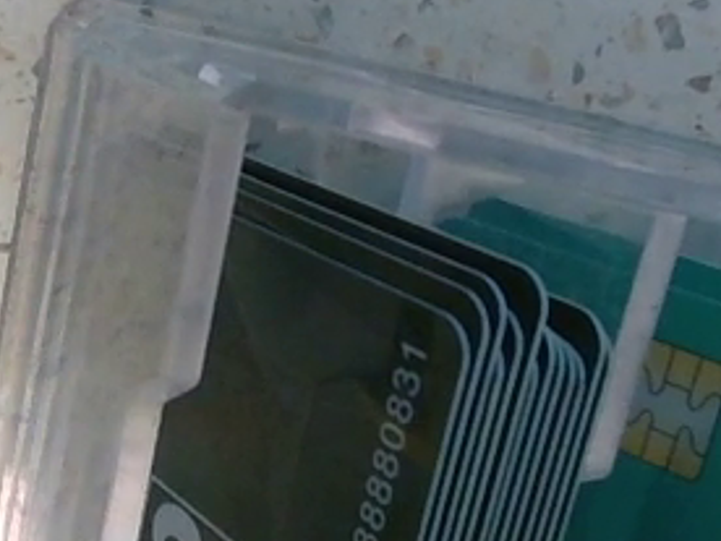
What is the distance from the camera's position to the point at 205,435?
95mm

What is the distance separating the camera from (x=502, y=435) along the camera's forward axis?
7.8cm

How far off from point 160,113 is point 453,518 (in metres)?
0.061

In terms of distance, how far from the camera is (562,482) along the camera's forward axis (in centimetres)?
8.2

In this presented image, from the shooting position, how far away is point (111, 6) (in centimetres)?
11.4

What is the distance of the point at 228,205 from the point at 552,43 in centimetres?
5.0

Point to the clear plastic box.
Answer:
(95, 283)

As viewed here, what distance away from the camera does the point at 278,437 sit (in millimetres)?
88

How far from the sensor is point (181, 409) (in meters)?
0.097

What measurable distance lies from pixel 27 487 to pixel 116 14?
58 mm

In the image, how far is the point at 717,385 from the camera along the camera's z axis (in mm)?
89

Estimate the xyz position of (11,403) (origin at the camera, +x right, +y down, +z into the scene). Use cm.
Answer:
(-4.2, 1.6, 12.4)

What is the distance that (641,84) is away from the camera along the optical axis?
4.95 inches

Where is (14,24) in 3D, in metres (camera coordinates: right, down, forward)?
(-0.038, -0.027, 0.113)

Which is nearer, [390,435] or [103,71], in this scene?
[390,435]

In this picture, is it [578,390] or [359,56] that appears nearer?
[578,390]

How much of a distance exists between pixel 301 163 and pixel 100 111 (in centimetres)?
2.4
